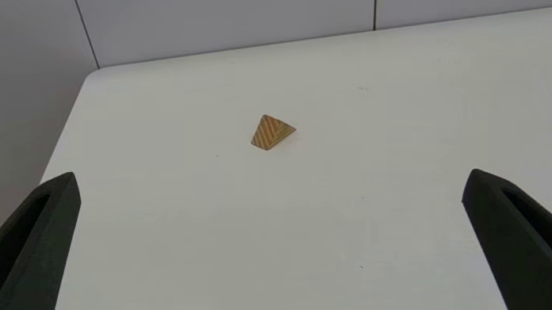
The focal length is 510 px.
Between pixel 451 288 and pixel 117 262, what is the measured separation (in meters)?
0.274

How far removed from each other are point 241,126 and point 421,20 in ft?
1.076

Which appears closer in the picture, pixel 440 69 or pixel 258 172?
pixel 258 172

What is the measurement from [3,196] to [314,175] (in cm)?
66.3

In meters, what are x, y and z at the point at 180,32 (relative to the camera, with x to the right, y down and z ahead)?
(-0.136, -0.170, 0.734)

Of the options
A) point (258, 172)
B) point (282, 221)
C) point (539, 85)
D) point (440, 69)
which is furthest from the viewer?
point (440, 69)

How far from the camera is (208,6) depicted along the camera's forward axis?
0.716 m

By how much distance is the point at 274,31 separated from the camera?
2.431 feet

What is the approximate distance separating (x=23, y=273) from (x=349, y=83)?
58.4cm

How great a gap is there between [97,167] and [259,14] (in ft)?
1.055

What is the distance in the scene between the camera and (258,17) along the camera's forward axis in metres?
0.727

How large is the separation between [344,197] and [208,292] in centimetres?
15.6

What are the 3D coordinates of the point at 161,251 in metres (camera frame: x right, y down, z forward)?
(-0.101, 0.085, 0.439)

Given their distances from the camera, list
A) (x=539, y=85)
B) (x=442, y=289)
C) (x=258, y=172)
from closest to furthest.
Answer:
(x=442, y=289), (x=258, y=172), (x=539, y=85)

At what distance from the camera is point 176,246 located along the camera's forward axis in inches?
17.44

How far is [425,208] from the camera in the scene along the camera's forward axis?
45.5 cm

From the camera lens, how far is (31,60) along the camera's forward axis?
74.7 cm

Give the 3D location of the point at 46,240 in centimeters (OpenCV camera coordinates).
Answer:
(-4.3, 1.6, 9.3)

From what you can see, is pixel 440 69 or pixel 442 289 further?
pixel 440 69

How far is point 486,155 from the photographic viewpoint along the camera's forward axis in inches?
19.99

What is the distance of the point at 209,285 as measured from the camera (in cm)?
40.3

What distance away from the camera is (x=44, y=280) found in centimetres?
9.0
